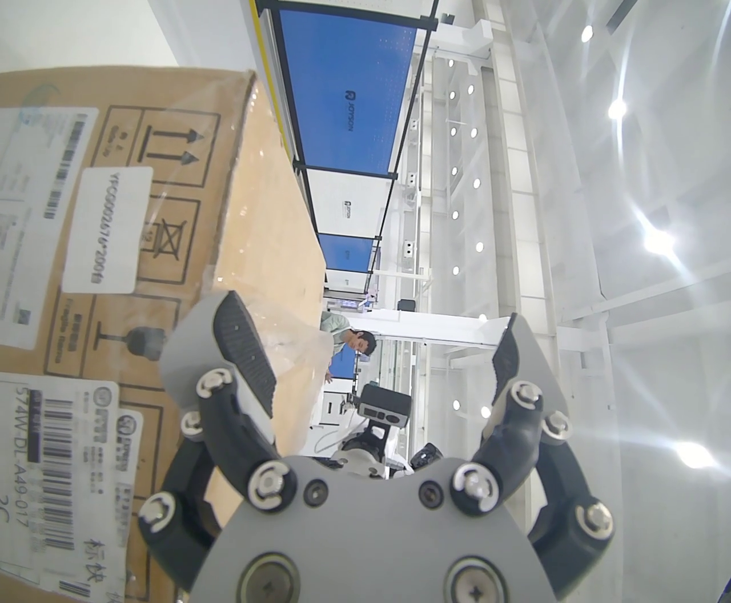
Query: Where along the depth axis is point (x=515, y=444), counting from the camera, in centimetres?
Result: 6.9 cm
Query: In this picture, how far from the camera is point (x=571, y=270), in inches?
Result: 170.9 in
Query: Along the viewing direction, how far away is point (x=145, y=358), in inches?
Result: 3.7 in
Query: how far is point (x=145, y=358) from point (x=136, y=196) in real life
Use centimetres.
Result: 6.1 cm
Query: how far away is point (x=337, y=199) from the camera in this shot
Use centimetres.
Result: 345.0 cm
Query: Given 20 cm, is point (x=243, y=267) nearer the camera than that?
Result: yes
